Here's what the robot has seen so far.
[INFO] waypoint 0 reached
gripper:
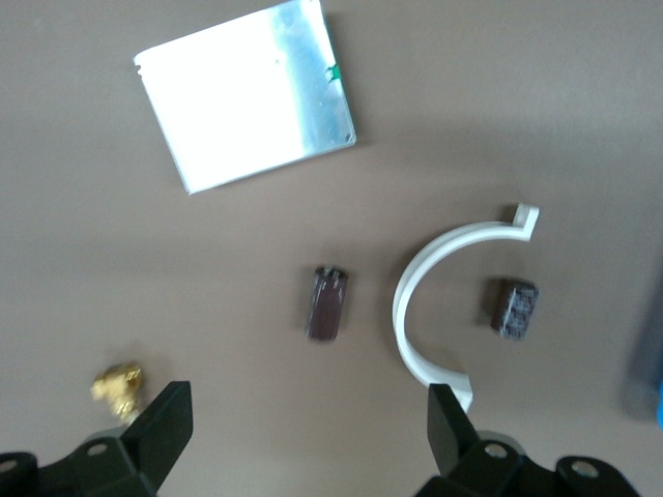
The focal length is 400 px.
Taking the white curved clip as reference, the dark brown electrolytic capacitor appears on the left side in the photo.
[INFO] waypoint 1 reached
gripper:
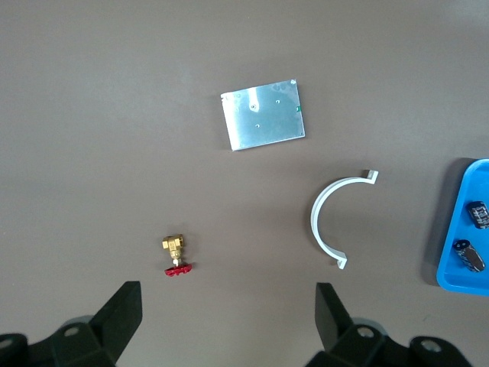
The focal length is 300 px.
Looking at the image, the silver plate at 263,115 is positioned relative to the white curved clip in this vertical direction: up.
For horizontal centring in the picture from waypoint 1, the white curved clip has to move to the left.
